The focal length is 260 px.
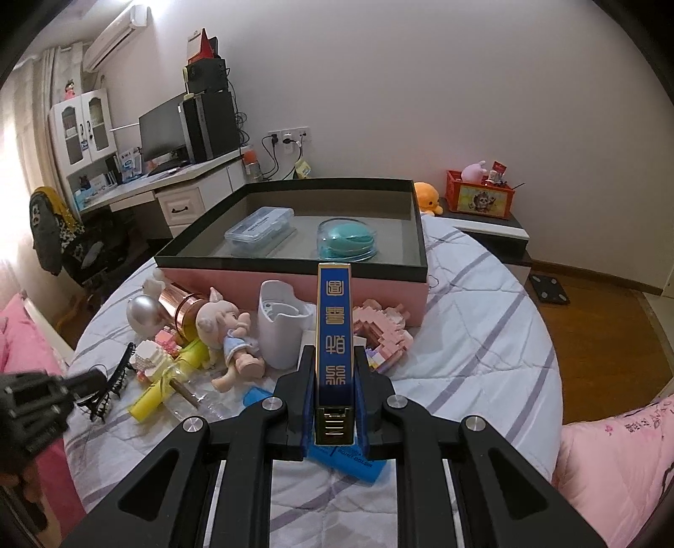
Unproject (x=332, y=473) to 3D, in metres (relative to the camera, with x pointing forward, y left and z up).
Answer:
(0.126, -0.001, -0.109)

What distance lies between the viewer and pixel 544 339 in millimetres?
176

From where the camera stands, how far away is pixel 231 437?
0.208 ft

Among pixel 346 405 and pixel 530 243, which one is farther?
pixel 530 243

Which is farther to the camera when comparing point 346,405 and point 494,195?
point 494,195

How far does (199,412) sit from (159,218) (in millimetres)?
2370

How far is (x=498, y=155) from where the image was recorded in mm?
1032

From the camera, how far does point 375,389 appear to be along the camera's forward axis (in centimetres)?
8.3

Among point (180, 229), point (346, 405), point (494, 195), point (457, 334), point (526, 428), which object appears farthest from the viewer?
point (180, 229)

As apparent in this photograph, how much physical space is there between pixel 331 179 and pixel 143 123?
5.806 ft

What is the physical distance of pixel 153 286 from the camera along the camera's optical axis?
223 mm

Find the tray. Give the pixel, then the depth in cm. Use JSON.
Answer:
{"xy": [291, 263], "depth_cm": 20.1}

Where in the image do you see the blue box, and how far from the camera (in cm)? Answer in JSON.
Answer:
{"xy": [334, 324], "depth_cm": 10.8}

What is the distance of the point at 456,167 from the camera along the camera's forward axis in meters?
1.154

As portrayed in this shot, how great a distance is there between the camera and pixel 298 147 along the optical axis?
1269 mm

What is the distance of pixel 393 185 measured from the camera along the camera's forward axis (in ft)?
1.175

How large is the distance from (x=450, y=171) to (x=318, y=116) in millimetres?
754

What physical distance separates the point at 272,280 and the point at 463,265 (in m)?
0.207

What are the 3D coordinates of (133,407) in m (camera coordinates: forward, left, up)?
(0.135, 0.146, -0.088)

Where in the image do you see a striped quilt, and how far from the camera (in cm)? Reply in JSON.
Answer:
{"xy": [484, 337], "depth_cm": 18.8}
